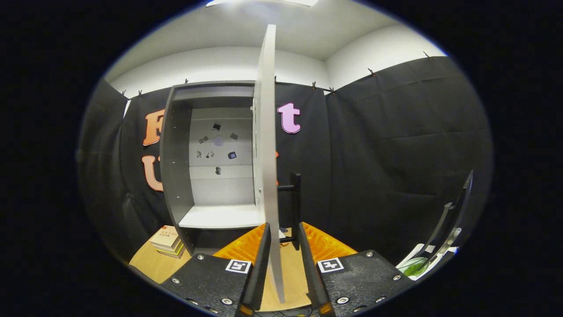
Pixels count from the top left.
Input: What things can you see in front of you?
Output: I can see an open grey and white cabinet, black curtains, colourful letters, a stack of books or papers, and my gripper's fingers.
Input: Which is closer to where the photo was taken from, the surface at [382, 210] or the point at [220, 216]? Answer in JSON.
Output: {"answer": "point at [220, 216]"}
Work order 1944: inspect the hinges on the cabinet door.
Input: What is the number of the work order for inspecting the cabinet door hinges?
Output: The work order number is 1944.
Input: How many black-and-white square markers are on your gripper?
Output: There are two black-and-white square markers on my gripper.
Input: What's the range from the camera to the point at [173, 167] (cm)? Answer in JSON.
Output: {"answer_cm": 44.6}
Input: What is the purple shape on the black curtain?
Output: It is a letter t.
Input: Camera-to-surface at [237, 263] range (cm)? Answer in JSON.
Output: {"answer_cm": 6.5}
Input: What is the Euclidean distance between the point at [220, 216] and the point at [173, 167] (cm)? Answer in JSON.
Output: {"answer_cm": 30.2}
